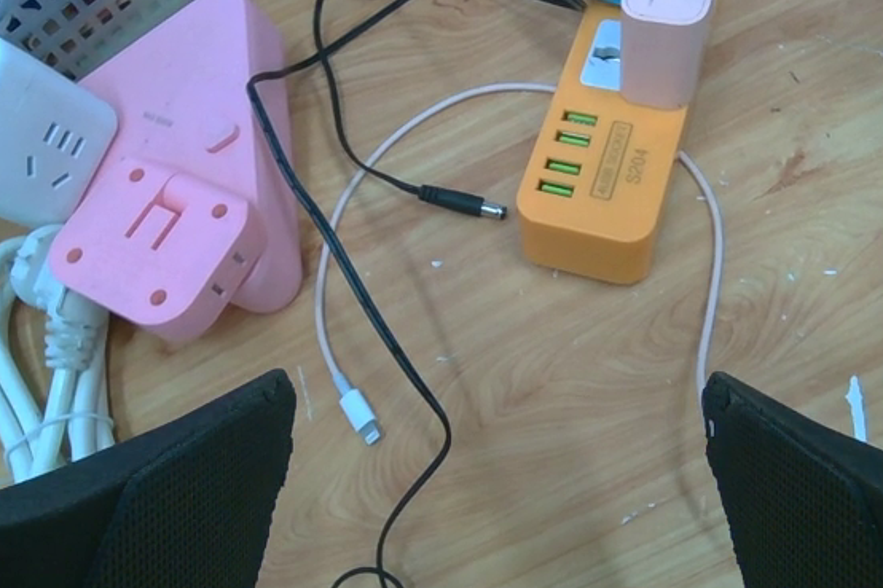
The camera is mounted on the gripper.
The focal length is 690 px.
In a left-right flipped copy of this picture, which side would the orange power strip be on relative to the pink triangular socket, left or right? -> left
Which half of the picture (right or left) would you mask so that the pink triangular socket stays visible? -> right
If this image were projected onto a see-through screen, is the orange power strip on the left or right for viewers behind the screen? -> left
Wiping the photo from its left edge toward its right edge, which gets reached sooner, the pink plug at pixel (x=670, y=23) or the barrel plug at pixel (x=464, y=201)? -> the barrel plug
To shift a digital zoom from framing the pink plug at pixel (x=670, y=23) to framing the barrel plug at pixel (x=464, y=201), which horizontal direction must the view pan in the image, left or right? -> left
